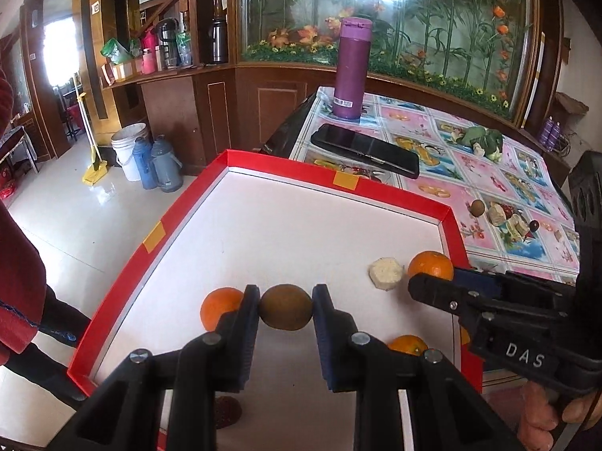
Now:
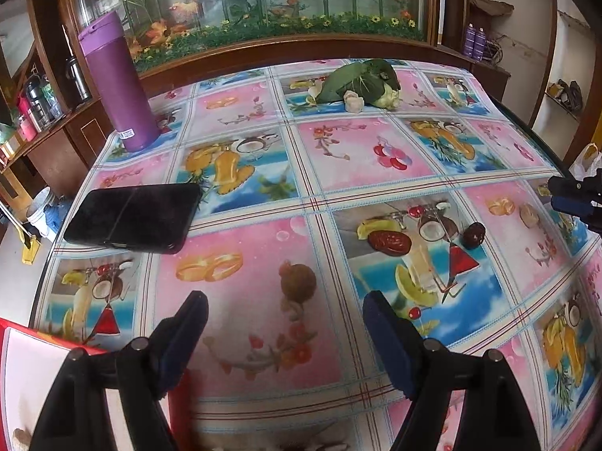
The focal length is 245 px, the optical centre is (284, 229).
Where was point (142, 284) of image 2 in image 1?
[397, 185]
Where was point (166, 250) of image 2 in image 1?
[409, 175]
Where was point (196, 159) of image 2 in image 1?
[402, 142]
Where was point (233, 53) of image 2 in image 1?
[366, 80]
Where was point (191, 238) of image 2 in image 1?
[420, 176]
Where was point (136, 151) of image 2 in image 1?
[344, 118]
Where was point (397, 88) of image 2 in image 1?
[500, 151]
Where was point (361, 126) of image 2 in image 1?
[482, 164]
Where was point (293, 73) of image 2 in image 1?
[442, 118]
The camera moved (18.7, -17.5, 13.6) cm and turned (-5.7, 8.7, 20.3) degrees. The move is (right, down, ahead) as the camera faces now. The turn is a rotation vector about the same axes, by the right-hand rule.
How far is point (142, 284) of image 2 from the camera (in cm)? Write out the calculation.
In image 1: (397, 185)
Lens distortion: too large to triangulate
Depth by eye ≈ 17.3 cm
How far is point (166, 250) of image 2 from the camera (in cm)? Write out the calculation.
In image 1: (409, 175)
Lens distortion: too large to triangulate
Depth by eye ≈ 18.5 cm
